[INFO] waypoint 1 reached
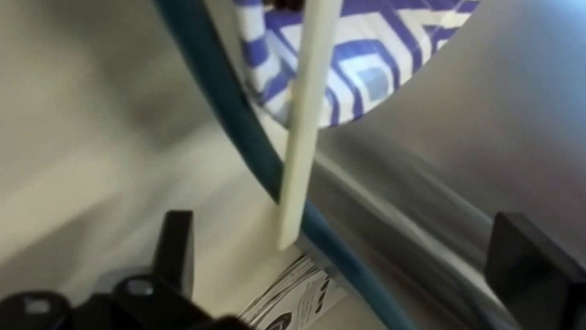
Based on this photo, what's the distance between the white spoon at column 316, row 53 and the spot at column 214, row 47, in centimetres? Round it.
3 cm

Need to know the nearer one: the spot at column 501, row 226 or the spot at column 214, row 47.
The spot at column 214, row 47

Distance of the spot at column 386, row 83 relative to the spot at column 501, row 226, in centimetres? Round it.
5 cm

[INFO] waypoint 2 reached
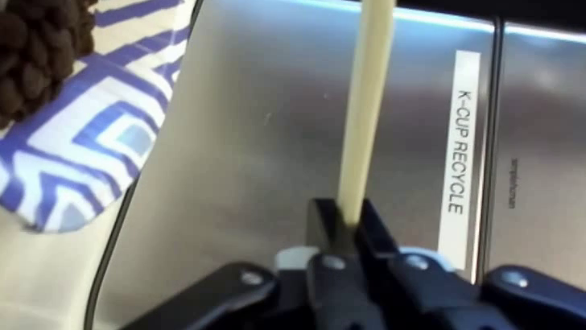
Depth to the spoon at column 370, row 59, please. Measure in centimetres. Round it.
12 cm

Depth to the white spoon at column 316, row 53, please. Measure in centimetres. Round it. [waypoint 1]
14 cm

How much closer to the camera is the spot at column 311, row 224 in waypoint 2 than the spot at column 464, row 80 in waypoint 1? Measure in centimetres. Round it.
11 cm

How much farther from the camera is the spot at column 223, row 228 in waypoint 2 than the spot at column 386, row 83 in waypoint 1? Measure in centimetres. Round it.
9 cm

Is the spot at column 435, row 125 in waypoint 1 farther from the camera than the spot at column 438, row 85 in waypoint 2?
Nope

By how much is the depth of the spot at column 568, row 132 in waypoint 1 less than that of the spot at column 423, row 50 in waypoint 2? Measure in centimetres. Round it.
7 cm

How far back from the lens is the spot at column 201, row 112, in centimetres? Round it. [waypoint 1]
19 cm

